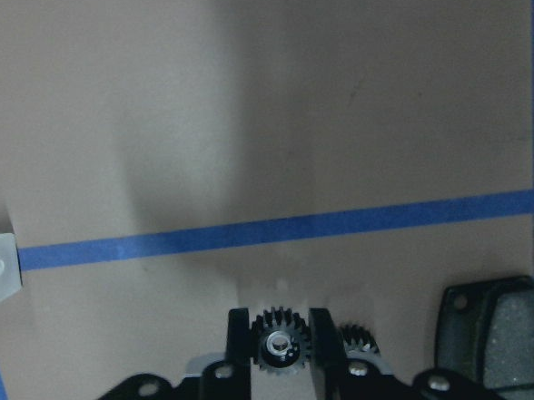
The distance from the fingertips to the gear at (280, 346) is 12 mm.
